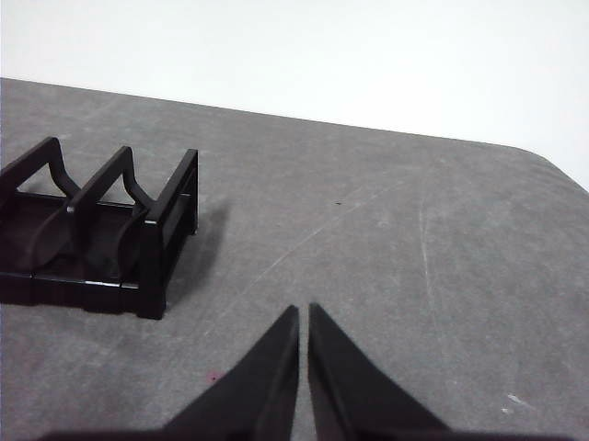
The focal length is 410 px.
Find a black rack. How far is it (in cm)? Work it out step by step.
Pixel: (78, 250)
Edges: (89, 310), (101, 167)
Apparent span = √((101 - 89)² + (310 - 167)²) = 144 px
Actual span ≈ 9.9 cm
Depth = focal length × actual span / apparent span = 410 × 9.9 / 144 = 28.2 cm
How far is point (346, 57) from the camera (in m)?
0.650
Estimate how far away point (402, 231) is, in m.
0.430
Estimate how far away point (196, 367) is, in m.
0.255
